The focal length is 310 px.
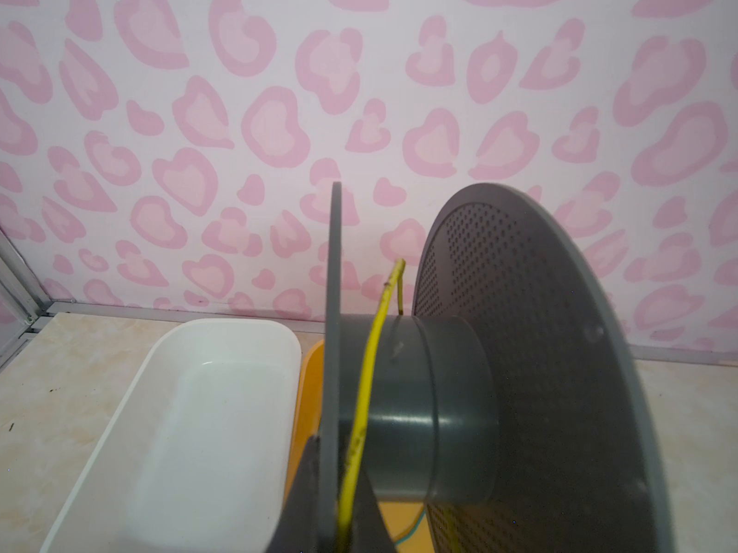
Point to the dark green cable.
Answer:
[409, 535]

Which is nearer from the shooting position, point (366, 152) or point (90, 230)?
point (366, 152)

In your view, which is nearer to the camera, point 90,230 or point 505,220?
point 505,220

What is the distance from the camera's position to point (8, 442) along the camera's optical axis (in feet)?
0.906

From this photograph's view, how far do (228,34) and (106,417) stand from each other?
38.8 cm

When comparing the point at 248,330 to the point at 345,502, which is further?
the point at 248,330

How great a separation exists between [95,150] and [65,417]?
280 millimetres

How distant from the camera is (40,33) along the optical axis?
0.244 meters

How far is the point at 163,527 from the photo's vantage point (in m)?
0.252

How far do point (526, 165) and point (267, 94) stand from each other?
26.7cm

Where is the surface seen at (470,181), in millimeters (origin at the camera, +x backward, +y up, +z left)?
(-348, 94, -105)

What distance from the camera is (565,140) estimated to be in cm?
32.9

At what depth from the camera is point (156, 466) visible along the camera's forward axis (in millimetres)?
283

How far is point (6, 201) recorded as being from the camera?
1.098ft

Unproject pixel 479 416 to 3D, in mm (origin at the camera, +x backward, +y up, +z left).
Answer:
(-118, -47, -39)

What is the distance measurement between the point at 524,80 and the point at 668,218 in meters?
0.228

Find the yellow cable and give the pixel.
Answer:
(369,364)

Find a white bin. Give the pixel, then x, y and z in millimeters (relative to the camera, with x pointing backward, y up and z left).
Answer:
[208,383], at (-348, -119, 192)

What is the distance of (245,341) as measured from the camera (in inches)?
13.98

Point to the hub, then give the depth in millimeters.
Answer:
(424, 407), 115 millimeters

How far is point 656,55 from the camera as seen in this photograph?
0.292 m
